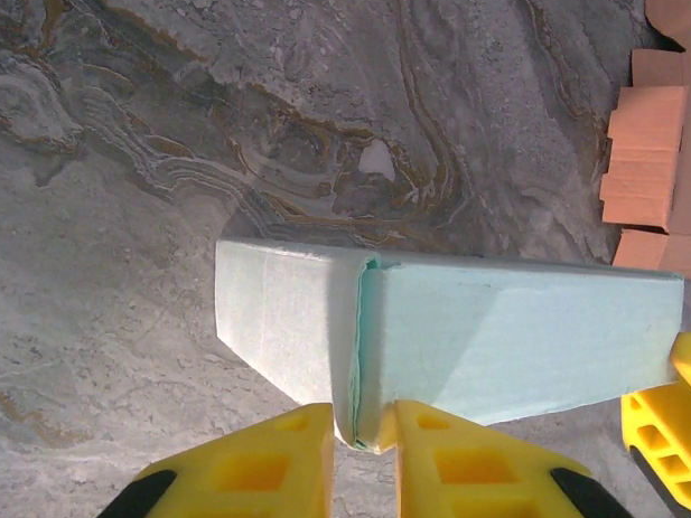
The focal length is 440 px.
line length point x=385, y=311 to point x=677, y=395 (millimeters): 158
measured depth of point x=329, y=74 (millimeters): 194
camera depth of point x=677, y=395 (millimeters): 176
